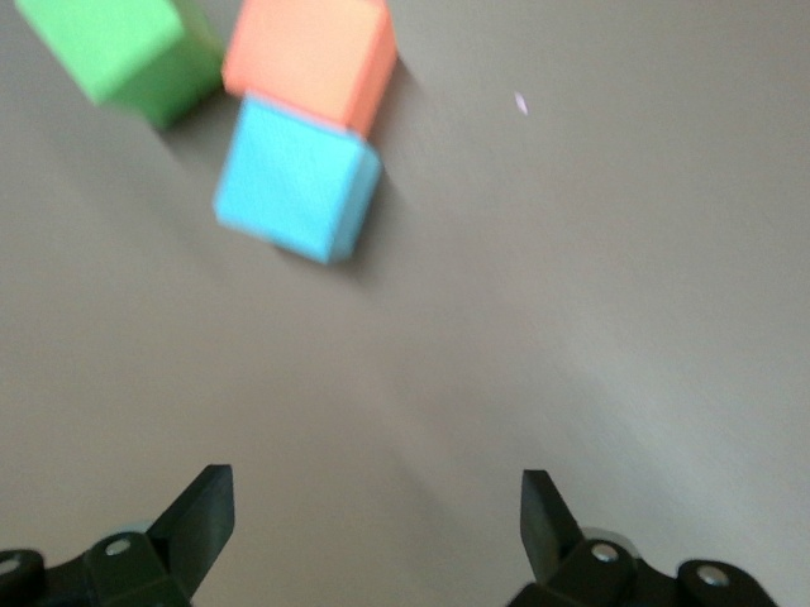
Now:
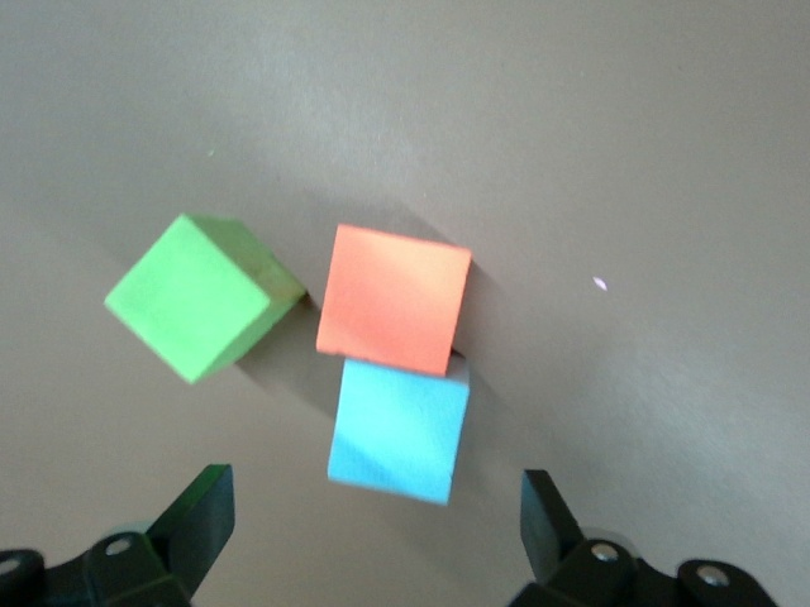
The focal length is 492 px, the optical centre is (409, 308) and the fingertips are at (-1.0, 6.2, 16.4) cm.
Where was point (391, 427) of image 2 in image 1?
[281, 167]
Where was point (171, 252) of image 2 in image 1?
out of view
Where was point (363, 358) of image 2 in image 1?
[263, 91]
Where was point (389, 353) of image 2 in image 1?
[289, 88]
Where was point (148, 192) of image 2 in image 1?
out of view
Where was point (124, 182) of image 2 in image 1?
out of view
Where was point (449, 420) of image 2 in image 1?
[340, 170]
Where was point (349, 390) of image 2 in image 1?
[247, 126]
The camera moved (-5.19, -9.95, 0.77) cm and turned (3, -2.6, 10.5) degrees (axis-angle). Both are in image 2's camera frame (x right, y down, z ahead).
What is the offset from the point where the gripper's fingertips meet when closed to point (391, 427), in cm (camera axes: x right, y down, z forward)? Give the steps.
In image 1: (281, 167)
Lens distortion: small
Corrected for the turn = (281, 167) rotated by (-3, 2.6, -10.5) degrees = (285, 219)
Shift in y = 219 - 427 = -208 px
Pixels from centre = 219 - 308 = -89 px
Depth = (focal length * move down - pixels from centre * move ahead) / shift = (492 * (-9.95) - (-89) * 0.77) / (-208) = (-4895.4 - (-68.53)) / (-208) = -4826.87 / (-208) = 23.2 cm
Right of the camera = (x - centre x) * depth / focal length = (391 - 409) * 23.2 / 492 = -0.8 cm
Down from the camera = (y - centre y) * depth / focal length = (427 - 308) * 23.2 / 492 = 5.6 cm
From the fingertips = (right, down, depth) - fingertips = (-0.8, 5.6, 23.2) - (-1.0, 6.2, 16.4) = (0.2, -0.6, 6.8) cm
Between the fingers? no
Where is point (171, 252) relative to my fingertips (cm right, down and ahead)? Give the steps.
In image 1: out of view, so can't triangulate
Depth by eye: about 23.0 cm
Right of the camera = (x - centre x) * depth / focal length = (171 - 409) * 23.0 / 492 = -11.1 cm
Down from the camera = (y - centre y) * depth / focal length = (252 - 308) * 23.0 / 492 = -2.6 cm
From the fingertips = (right, down, depth) - fingertips = (-11.1, -2.6, 23.0) - (-1.0, 6.2, 16.4) = (-10.1, -8.8, 6.6) cm
Between the fingers? no
